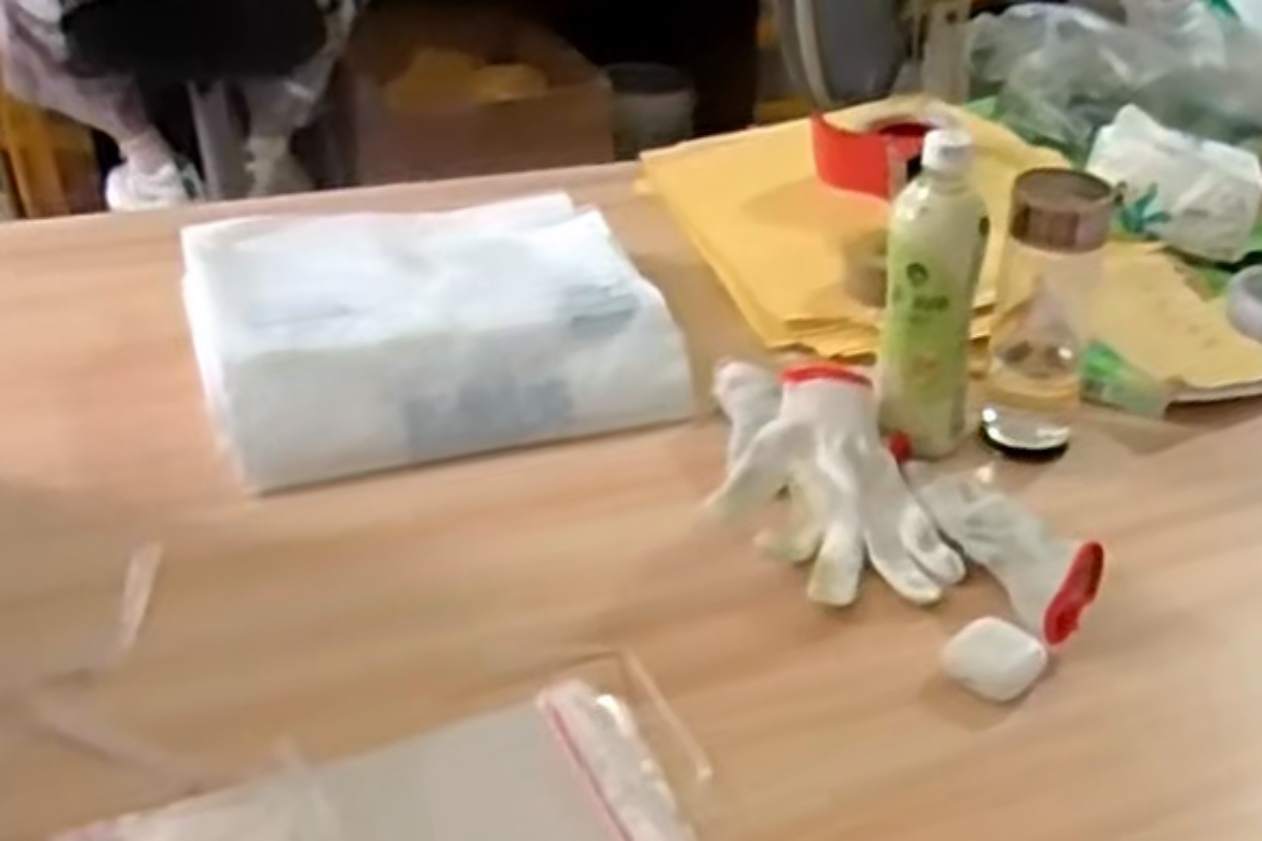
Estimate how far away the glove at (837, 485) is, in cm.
88.2
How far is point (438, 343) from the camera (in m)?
0.99
